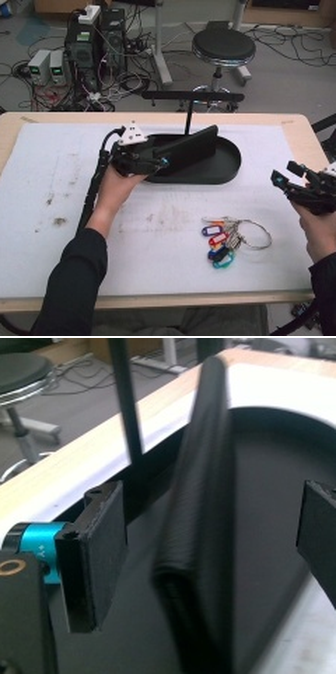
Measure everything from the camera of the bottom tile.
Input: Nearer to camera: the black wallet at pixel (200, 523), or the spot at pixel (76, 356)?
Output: black wallet at pixel (200, 523)
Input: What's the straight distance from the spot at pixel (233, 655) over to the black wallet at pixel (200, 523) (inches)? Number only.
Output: 3.5
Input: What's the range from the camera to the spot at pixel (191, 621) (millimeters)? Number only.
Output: 116
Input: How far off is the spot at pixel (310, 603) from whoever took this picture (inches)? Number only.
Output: 7.4
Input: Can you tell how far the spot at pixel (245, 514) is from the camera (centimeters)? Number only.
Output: 24.7
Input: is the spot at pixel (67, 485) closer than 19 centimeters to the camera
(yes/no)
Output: No.
